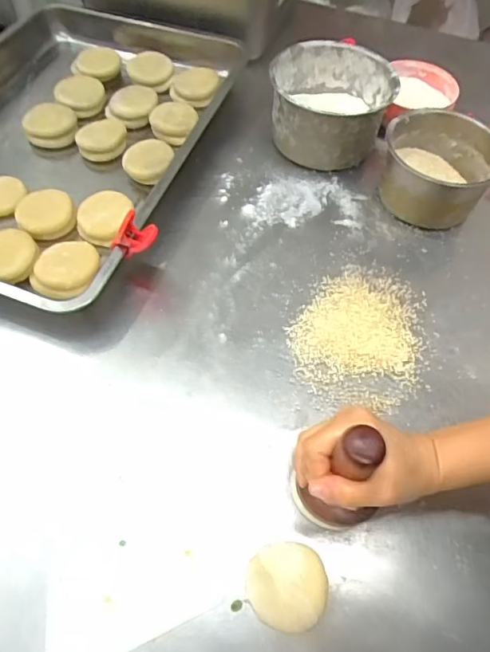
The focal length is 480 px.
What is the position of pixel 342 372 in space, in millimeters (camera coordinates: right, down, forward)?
(93, 45, 461)

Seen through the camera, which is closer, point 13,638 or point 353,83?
point 13,638

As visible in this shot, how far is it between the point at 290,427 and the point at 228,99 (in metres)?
0.477

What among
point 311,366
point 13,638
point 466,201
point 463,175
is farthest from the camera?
point 463,175

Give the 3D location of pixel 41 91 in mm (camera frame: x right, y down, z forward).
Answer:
(-278, -320, 659)

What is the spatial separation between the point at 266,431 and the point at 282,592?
129mm

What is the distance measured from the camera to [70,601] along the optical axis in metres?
0.359

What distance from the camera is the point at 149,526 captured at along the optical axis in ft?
1.272

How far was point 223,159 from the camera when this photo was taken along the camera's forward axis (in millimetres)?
617

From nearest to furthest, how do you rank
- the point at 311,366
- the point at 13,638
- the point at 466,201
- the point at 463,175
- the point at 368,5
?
the point at 13,638 → the point at 311,366 → the point at 466,201 → the point at 463,175 → the point at 368,5

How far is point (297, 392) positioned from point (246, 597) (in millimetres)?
175

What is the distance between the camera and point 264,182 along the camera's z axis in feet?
1.968

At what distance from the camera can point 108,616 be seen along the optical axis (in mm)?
355

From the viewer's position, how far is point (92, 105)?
641mm

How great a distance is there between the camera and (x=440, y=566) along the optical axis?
0.378m

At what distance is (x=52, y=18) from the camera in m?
0.699

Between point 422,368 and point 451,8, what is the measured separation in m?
1.508

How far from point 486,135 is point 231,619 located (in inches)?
22.46

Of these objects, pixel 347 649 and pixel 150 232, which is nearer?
pixel 347 649

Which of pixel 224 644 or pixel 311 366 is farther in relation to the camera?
pixel 311 366

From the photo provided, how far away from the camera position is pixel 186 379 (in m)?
0.457

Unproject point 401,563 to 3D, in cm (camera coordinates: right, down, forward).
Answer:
(12.3, 18.7, 38.1)

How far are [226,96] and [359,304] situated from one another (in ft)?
1.216
